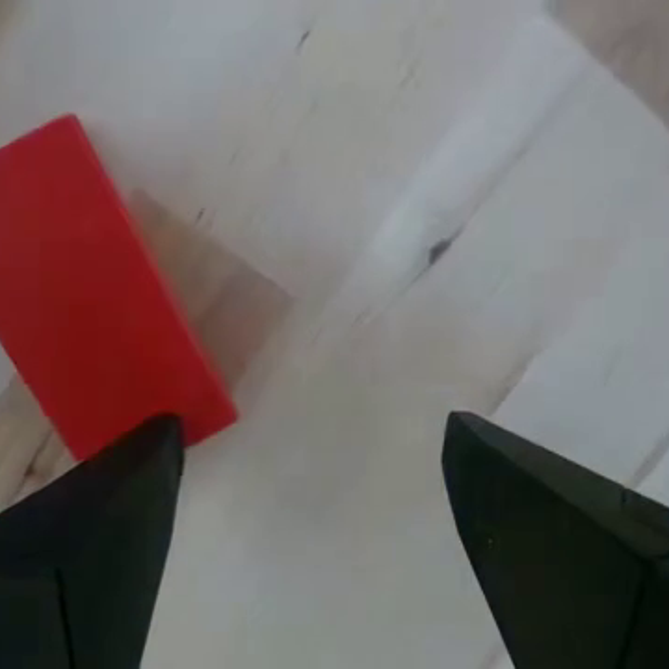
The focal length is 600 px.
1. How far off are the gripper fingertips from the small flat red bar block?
Estimated at 5.0 centimeters.
